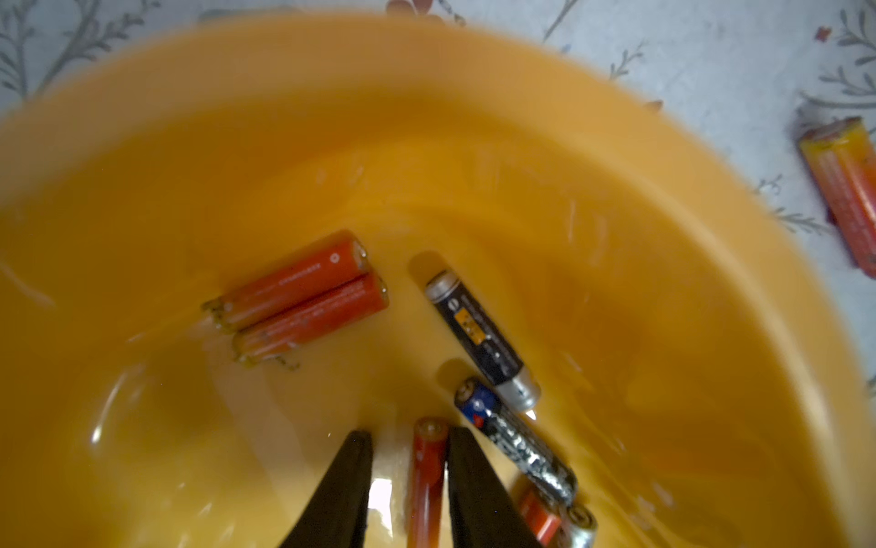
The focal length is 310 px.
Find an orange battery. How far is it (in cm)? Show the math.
Pixel: (336, 265)
Edge pixels: (215, 321), (365, 251)
Size in the image = √((365 − 215)² + (321 − 251)²) = 166 px
True size ≈ 4.3 cm
Depth = focal length × true size / size in the image = 310 × 4.3 / 166 = 8.0 cm
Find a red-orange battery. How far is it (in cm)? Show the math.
Pixel: (360, 297)
Edge pixels: (237, 353), (385, 287)
Size in the image = √((385 − 237)² + (353 − 287)²) = 162 px
True size ≈ 4.2 cm
Depth = focal length × true size / size in the image = 310 × 4.2 / 162 = 8.0 cm
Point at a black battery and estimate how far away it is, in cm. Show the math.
Pixel: (500, 364)
Edge pixels: (435, 276), (532, 407)
Size in the image = √((532 − 435)² + (407 − 276)²) = 163 px
True size ≈ 4.2 cm
Depth = focal length × true size / size in the image = 310 × 4.2 / 163 = 8.0 cm
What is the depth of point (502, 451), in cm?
8.4
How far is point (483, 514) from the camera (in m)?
0.062
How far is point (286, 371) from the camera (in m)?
0.084
